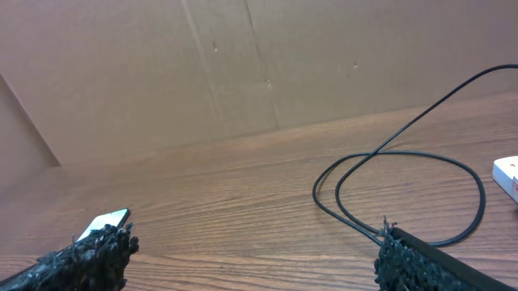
Q1. Left or right of the claw is the white adapter?
1) right 2) left
A1. 1

Q2. I need the approach-axis distance from the fingertips to the white adapter.
1) 50 mm 2) 191 mm 3) 122 mm 4) 78 mm
A2. 2

